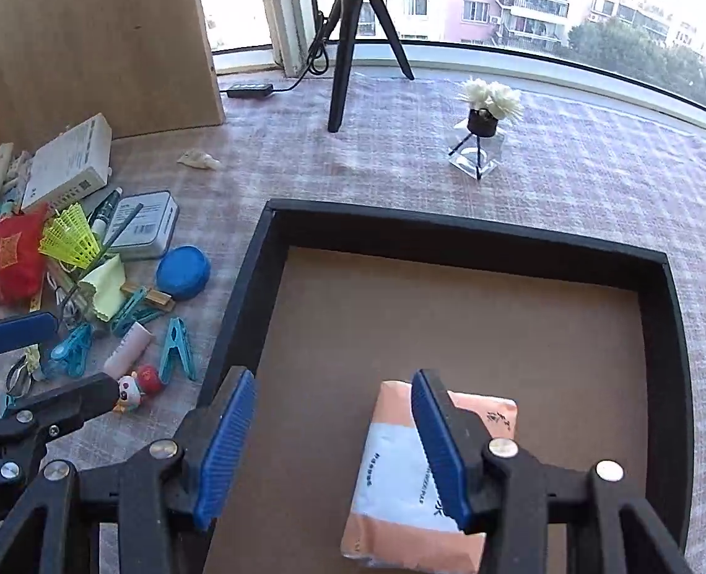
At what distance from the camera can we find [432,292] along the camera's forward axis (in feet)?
0.969

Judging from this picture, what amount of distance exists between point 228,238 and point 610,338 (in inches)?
13.71

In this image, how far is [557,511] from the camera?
0.212 feet

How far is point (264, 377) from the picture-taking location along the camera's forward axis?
26.8 cm

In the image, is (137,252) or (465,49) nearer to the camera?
(137,252)

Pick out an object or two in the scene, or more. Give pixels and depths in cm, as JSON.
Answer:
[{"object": "tray", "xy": [238, 297], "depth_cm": 25.2}]

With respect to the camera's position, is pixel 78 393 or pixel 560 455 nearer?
pixel 78 393

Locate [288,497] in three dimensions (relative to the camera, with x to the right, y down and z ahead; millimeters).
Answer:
(-42, 141, 226)

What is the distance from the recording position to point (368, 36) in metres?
0.461

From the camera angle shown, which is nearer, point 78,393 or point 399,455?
point 78,393

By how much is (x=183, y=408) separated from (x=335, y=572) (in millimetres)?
164

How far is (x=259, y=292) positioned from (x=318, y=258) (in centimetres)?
6.5

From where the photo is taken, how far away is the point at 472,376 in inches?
10.29

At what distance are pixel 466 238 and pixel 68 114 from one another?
1.830 ft

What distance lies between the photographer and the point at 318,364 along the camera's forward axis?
272 mm

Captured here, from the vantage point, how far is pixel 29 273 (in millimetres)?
277

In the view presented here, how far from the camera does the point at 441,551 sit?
0.541 ft

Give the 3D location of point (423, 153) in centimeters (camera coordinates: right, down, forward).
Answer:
(7.5, -13.8, 37.7)
